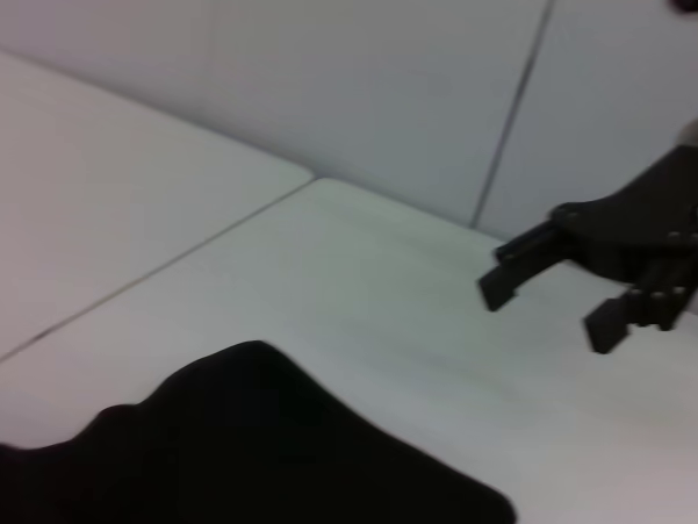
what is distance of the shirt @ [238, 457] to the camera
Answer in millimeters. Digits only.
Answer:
415
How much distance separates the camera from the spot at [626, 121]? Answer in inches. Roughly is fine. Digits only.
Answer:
30
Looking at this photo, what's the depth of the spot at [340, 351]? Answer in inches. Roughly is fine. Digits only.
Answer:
22
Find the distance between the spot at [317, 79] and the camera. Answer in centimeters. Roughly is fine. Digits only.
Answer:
88
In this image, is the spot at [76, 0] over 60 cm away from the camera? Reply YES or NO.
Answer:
YES
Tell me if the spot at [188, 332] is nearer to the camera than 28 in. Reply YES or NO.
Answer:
YES
